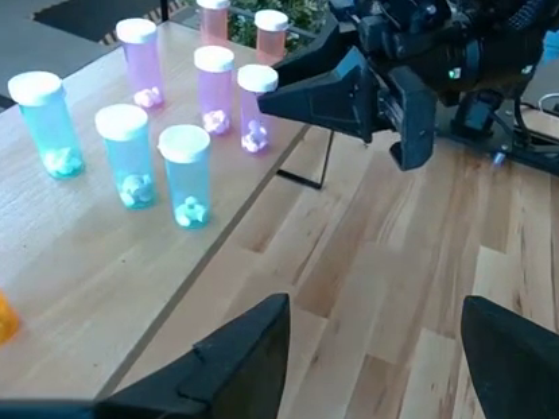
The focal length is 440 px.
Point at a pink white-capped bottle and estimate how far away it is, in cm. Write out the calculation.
Position in the image: (214, 57)
Endpoints: (214, 46), (214, 134)
Apparent size = 134 − 46 = 88 px
Real size ≈ 6.4 cm
Distance from the camera = focal length × real size ÷ apparent size = 440 × 6.4 ÷ 88 = 32.0 cm
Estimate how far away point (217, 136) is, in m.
0.343
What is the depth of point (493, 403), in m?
0.089
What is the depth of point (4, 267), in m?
0.235
